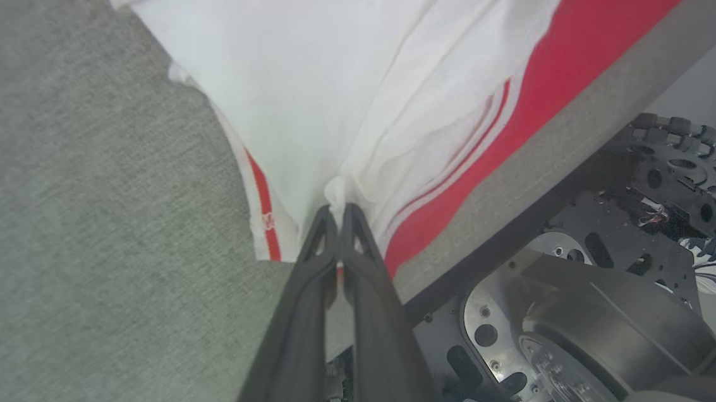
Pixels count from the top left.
> how far away is the spot at pixel (131, 255) from the spot at pixel (510, 85)
Answer in inches.
They're about 6 in apart.
> what depth is the spot at pixel (658, 184) at
Answer in inches.
Its depth is about 16 in.
> Determine whether the spot at pixel (531, 48) is positioned at a distance of less than 10 in from the camera. Yes or no?
Yes
> I need to know which of the spot at pixel (293, 311) and the spot at pixel (131, 255) is farther from the camera.
The spot at pixel (131, 255), by depth.
> Would you say the spot at pixel (98, 48) lies more than 2 in from where the camera is? Yes or no?
Yes
> what is distance of the spot at pixel (382, 32) to the camera
Answer in inches.
About 4 in.
